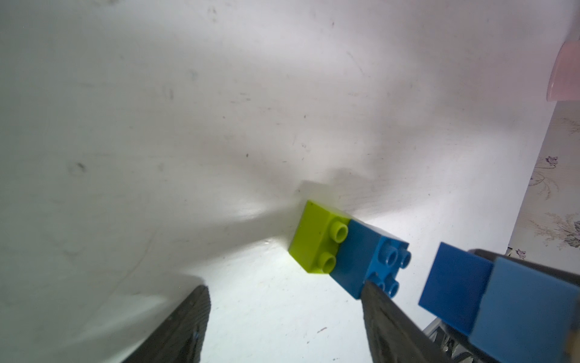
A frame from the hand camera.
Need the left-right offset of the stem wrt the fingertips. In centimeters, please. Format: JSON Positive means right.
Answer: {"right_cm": 3.1}
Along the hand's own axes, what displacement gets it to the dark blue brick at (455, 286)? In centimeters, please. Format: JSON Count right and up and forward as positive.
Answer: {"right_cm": 7.6, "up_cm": 0.7, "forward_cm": -0.1}
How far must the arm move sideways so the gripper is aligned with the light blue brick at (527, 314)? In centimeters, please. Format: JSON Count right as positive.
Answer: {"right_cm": 8.4}
